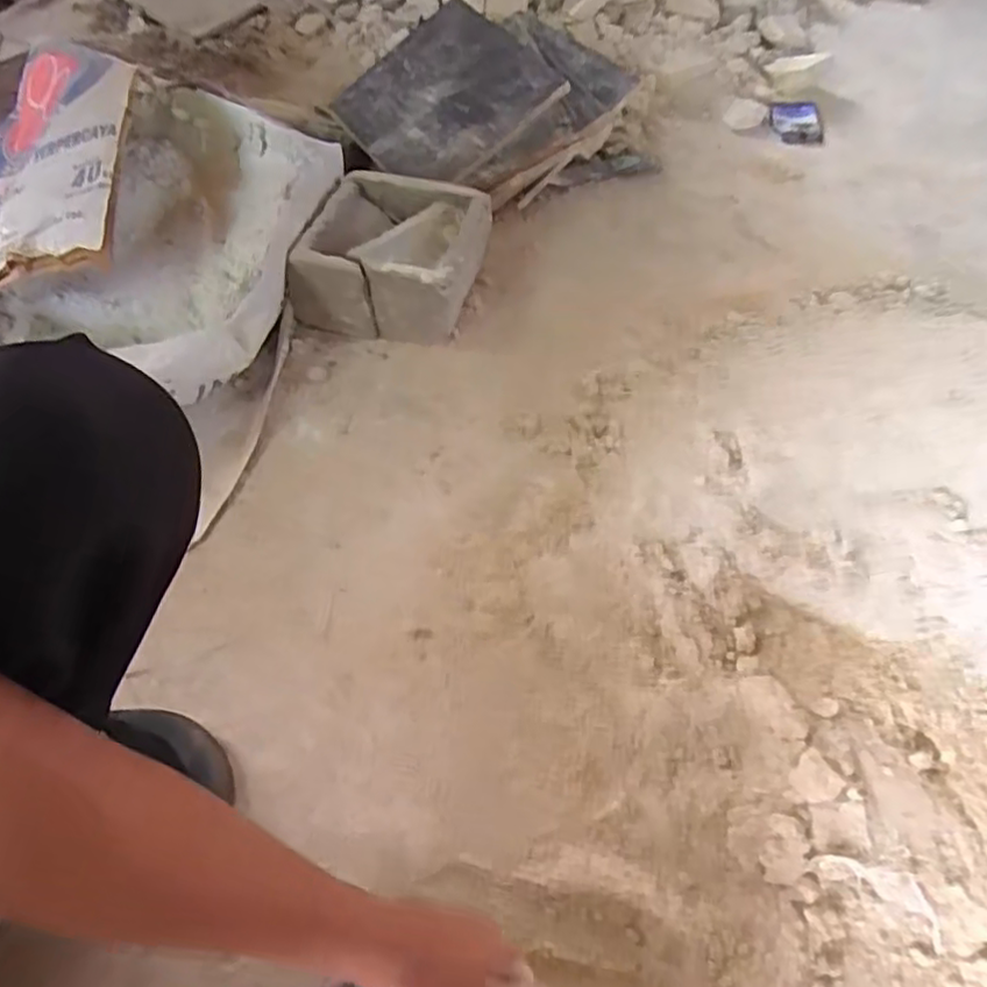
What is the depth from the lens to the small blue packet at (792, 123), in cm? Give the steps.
Opposite edges: (768, 123), (823, 123)
True size parallel to the image plane ~ 9.0 cm
Apparent size = 823 - 768 = 55 px
Focal length ~ 740 px
Distance = focal length * true size / apparent size = 740 * 9.0 / 55 = 121.1 cm
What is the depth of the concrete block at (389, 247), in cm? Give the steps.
Opposite edges: (289, 257), (484, 257)
True size parallel to the image plane ~ 24.2 cm
Apparent size = 484 - 289 = 195 px
Distance = focal length * true size / apparent size = 740 * 24.2 / 195 = 91.8 cm
